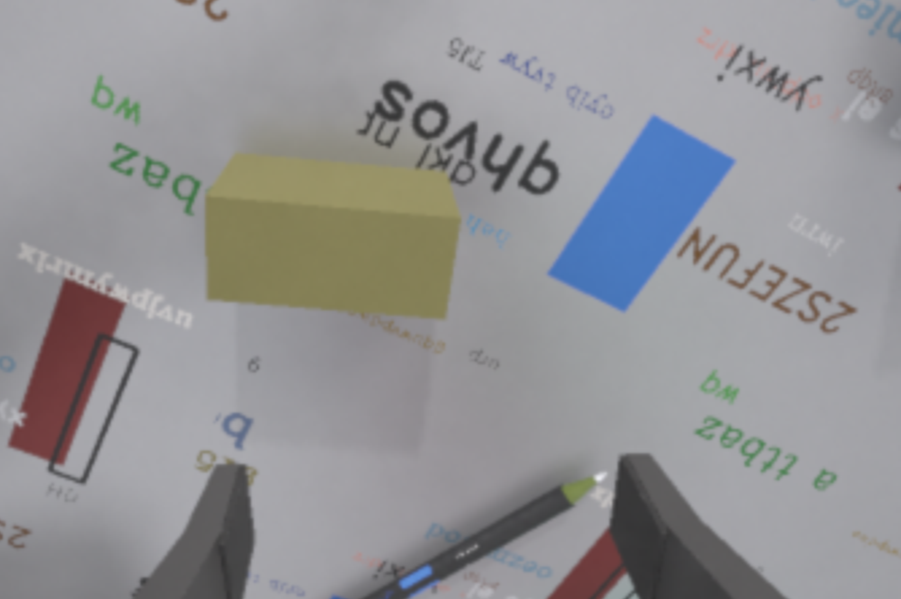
Measured sideways from the fingers, the position of the pen is 18 millimetres to the right.
Measured at the fingertips, my distance to the block at pixel [330, 236] is 67 millimetres.
Horizontally, the point at [592, 476] is offset from the gripper to the right.
In the end effector's own frame, reaching the point at [281, 192] takes a move of 34 millimetres to the left, 47 millimetres up and 57 millimetres forward.
Seen from the wrist camera, the point at [392, 271] is offset from the fingertips by 7 millimetres to the left.
Relative to where the jaws point in the wrist view, the pen is 102 millimetres down.
For the fingers to point right at the point at [392, 271], the wrist-cam view says move up.
